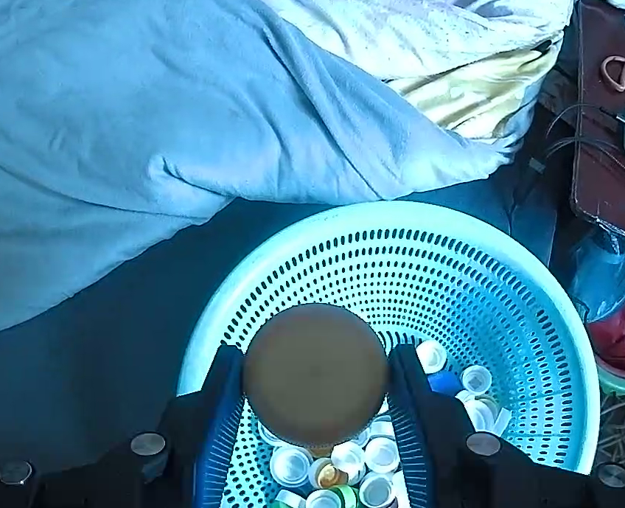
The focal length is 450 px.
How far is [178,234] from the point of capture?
1.628 ft

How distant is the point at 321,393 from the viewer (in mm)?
104

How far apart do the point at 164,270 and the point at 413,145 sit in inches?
11.94

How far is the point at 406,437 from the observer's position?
0.092m

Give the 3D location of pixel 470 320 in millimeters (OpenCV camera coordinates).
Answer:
(166, 70, 453)

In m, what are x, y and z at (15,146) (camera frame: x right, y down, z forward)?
(-0.365, -0.131, 0.459)

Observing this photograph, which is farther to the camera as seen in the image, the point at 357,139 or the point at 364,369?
the point at 357,139

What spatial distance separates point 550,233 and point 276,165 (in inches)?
13.89

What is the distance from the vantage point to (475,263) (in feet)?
1.360

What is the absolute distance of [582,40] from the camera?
0.541m

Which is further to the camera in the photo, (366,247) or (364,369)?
(366,247)

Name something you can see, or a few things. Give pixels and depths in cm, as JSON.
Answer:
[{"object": "bed", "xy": [88, 100], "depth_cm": 45.3}, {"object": "basket", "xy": [522, 278], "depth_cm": 39.1}, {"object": "brown lid", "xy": [315, 374], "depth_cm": 10.5}]

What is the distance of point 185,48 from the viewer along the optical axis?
461mm

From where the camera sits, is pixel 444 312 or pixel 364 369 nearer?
pixel 364 369

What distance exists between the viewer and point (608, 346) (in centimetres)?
61.9

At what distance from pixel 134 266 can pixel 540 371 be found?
0.444 meters

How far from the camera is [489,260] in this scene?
406mm

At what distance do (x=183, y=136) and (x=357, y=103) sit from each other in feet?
0.601
